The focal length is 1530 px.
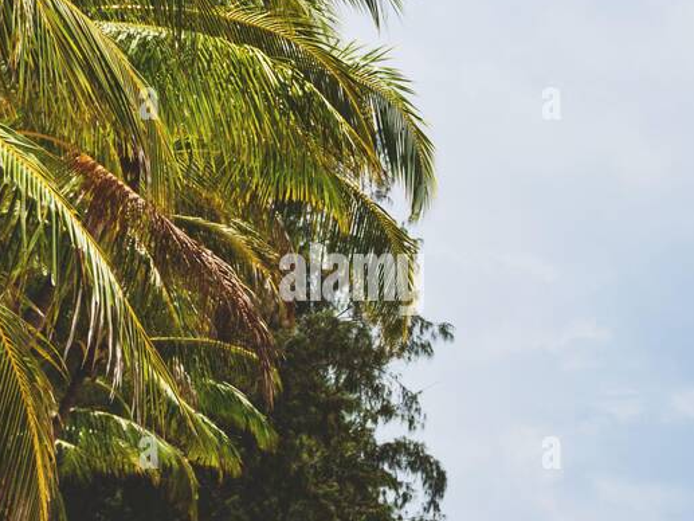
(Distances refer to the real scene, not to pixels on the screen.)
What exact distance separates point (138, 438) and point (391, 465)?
39.6 feet

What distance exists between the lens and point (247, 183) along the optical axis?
14336 millimetres

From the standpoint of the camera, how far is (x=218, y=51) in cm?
1219

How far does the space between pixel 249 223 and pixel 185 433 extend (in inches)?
130

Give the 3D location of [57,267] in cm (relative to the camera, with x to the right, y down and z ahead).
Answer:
(-155, 4, 823)

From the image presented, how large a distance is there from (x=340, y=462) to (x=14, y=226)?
62.6 ft

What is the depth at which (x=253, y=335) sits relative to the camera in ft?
46.6

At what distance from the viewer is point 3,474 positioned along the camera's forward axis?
8104 mm

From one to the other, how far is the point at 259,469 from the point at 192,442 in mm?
4254

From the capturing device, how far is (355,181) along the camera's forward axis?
16.7 m

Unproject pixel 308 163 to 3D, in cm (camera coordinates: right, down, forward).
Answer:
(-35, -88, 1395)

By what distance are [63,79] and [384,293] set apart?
1027cm

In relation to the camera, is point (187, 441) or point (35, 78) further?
point (187, 441)

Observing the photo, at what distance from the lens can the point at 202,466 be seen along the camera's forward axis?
2482 cm

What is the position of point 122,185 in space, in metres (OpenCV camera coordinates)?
(-1.62, -0.53, 11.10)

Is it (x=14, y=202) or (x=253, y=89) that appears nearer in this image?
(x=14, y=202)

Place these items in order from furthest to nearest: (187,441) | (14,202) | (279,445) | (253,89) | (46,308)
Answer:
(279,445), (187,441), (46,308), (253,89), (14,202)

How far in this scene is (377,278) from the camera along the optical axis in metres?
18.3

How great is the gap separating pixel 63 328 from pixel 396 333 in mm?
3897

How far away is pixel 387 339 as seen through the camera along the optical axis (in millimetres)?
19036

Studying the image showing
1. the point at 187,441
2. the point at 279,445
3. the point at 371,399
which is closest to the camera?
the point at 187,441

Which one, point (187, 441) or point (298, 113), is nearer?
point (298, 113)

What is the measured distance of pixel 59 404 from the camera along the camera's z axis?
17.8m
